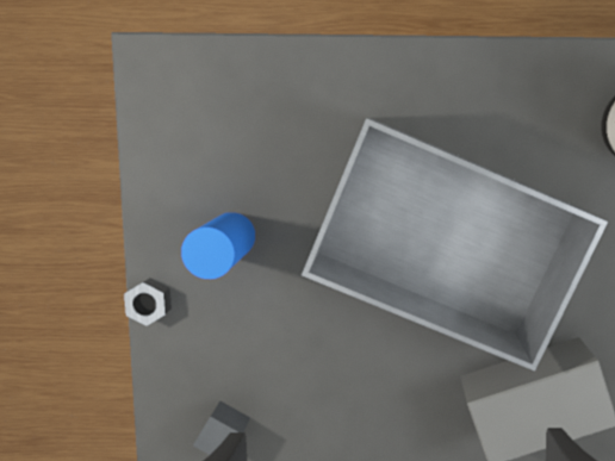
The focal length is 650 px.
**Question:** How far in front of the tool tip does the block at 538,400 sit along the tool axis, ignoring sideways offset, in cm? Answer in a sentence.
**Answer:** That'd be 31.7 centimetres.

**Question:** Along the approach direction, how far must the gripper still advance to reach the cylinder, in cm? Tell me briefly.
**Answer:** 29.8 centimetres or so.

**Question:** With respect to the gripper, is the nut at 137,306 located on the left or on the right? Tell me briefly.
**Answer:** Left!

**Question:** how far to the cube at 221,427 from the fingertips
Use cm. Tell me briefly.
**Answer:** roughly 40.6 centimetres

